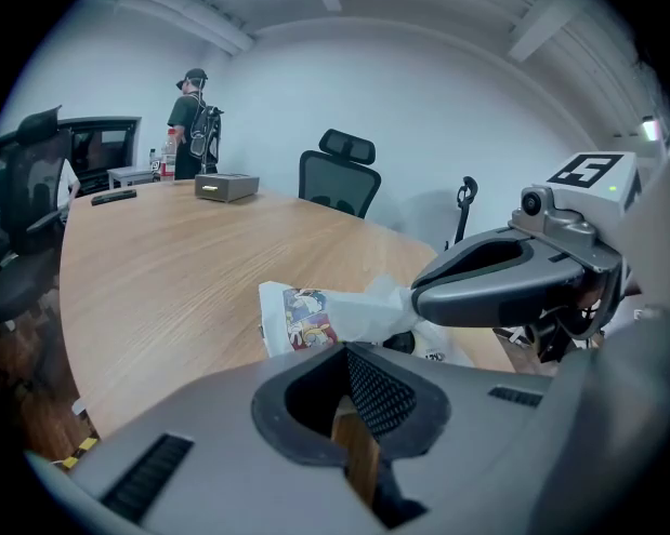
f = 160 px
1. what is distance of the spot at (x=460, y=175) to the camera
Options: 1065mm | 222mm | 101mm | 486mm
1065mm
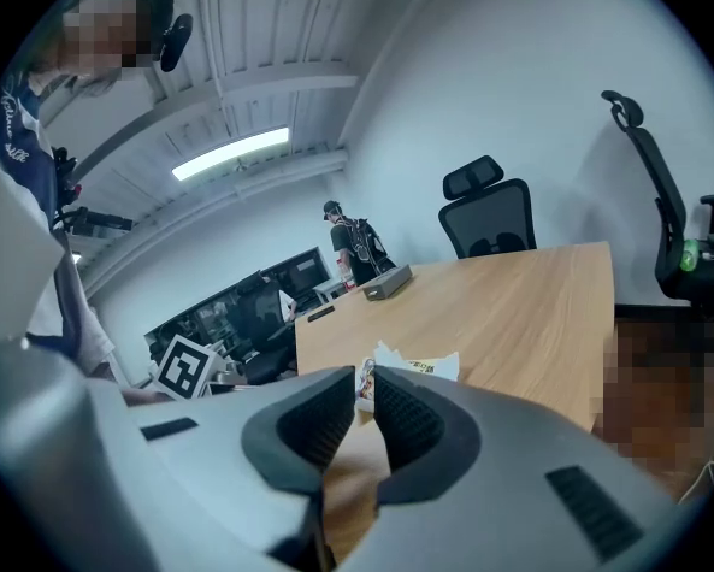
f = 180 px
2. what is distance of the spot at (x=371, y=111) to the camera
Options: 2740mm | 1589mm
1589mm
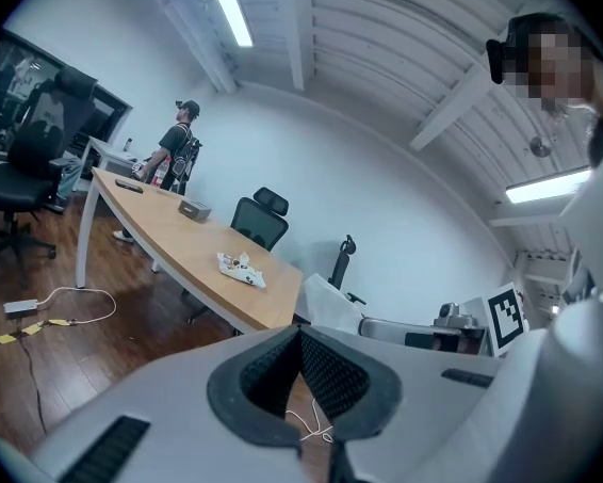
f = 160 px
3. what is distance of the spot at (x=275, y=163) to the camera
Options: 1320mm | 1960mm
1960mm
